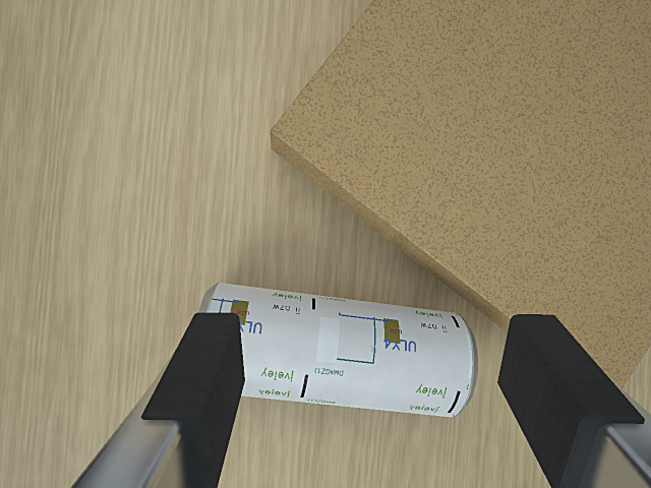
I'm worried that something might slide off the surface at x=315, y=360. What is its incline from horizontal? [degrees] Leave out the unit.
0
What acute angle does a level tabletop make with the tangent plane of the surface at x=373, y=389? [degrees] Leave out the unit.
25
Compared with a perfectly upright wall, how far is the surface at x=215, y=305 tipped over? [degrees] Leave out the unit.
47
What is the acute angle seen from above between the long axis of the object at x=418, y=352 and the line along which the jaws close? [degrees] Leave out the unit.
8
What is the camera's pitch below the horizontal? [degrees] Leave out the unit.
84
